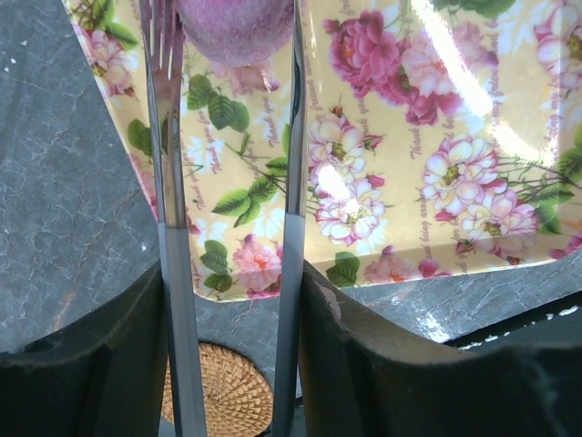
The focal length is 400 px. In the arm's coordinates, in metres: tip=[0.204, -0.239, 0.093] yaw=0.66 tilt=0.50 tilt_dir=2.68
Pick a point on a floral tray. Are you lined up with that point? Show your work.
Floral tray: at (460, 85)
Spot straight below the gripper: (266, 194)
Offset right in the picture: about 0.086 m
Offset up in the picture: about 0.061 m
Picture right, in the arm's axes = (cos(yaw), sin(yaw)) = (cos(0.66), sin(0.66)) = (0.790, 0.613)
Picture up, in the arm's axes = (-sin(yaw), cos(yaw)) = (-0.613, 0.790)
Move = offset right * picture right + offset up * picture up = 0.086 * (0.790, 0.613) + 0.061 * (-0.613, 0.790) = (0.031, 0.101) m
Goal = tip + move = (0.204, -0.239) + (0.031, 0.101) = (0.235, -0.138) m
Length of the move = sqrt(0.031^2 + 0.101^2) = 0.106 m
Lined up (within 0.02 m)? 0.106 >= 0.02, so no
